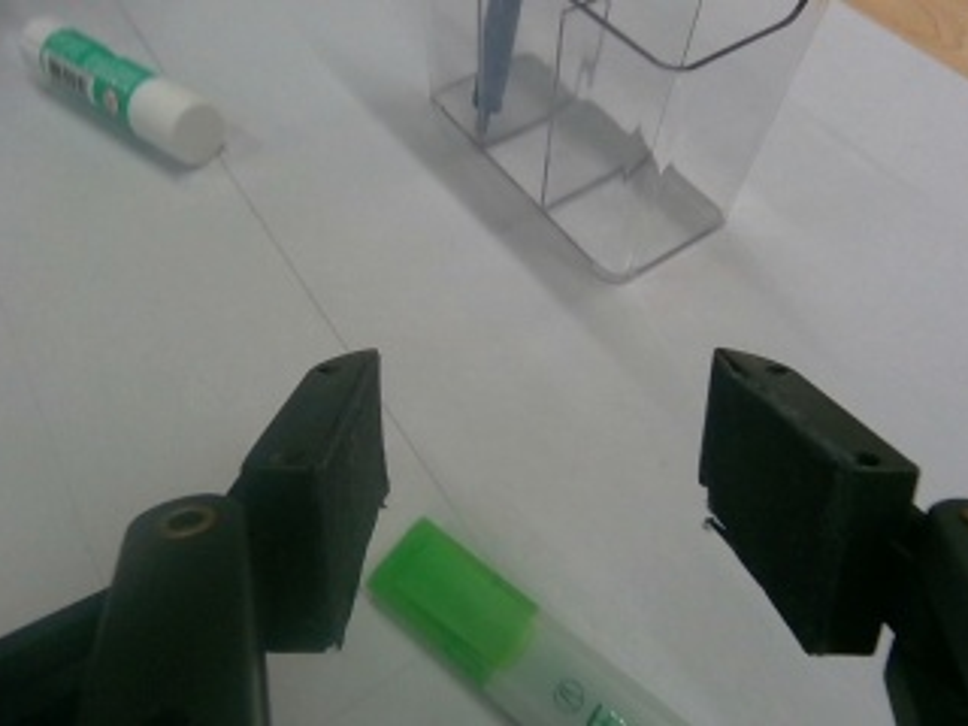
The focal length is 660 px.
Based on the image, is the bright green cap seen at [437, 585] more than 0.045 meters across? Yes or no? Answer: no
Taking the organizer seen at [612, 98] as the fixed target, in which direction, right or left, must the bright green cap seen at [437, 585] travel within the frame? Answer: right
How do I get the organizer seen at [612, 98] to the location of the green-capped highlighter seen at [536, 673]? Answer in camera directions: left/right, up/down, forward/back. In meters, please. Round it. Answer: left 0.02 meters; down 0.15 meters; back 0.02 meters
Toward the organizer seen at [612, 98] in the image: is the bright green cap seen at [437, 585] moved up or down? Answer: up
